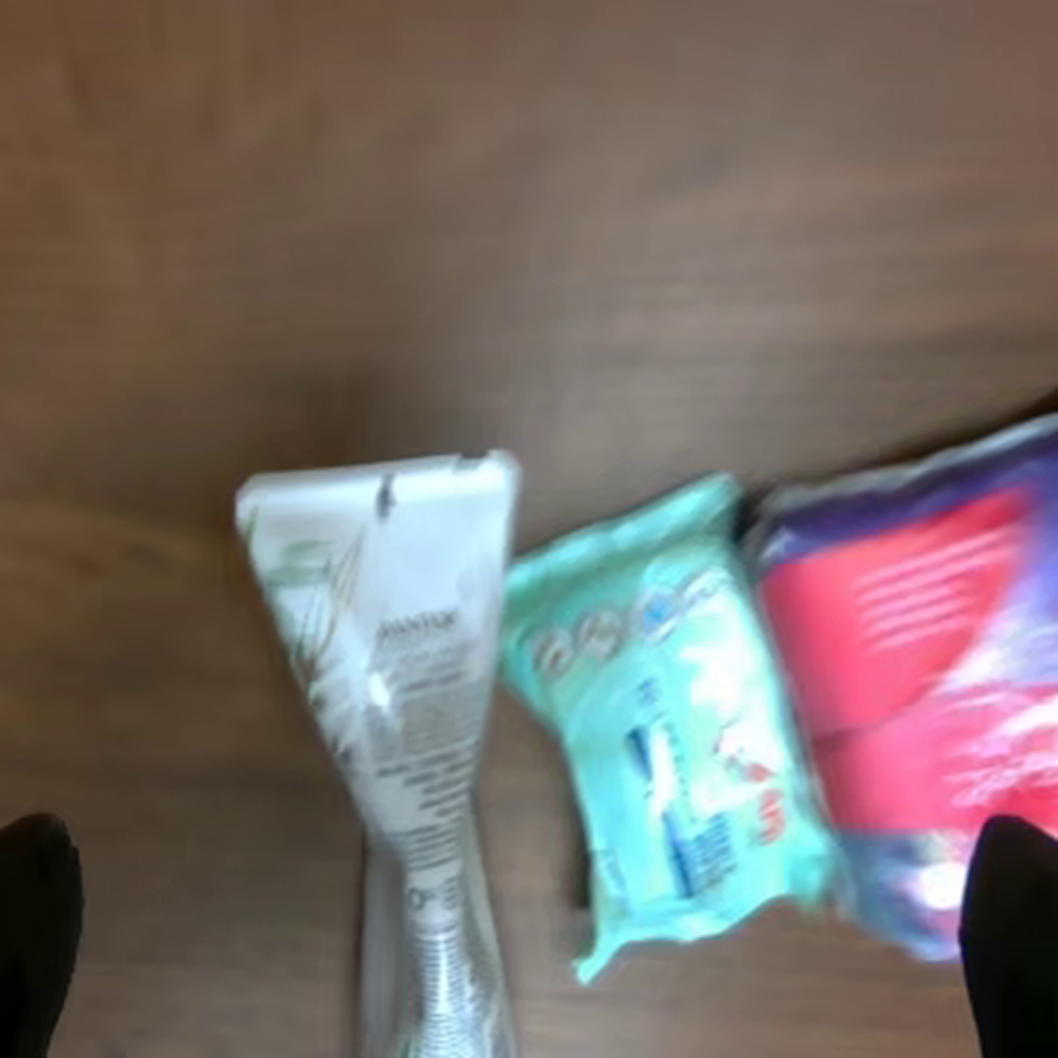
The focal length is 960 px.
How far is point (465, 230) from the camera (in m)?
0.274
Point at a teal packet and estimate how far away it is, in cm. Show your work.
Pixel: (642, 674)
Edges: (605, 525), (710, 932)
Size in pixels = √((710 − 605)² + (932 − 525)²) = 420 px
Actual size ≈ 11.7 cm
Distance from the camera = focal length × actual size ÷ size in pixels = 960 × 11.7 ÷ 420 = 26.7 cm
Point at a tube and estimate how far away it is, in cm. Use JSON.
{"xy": [374, 539], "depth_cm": 22.1}
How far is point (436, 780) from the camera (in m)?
0.236
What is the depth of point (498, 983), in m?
0.284
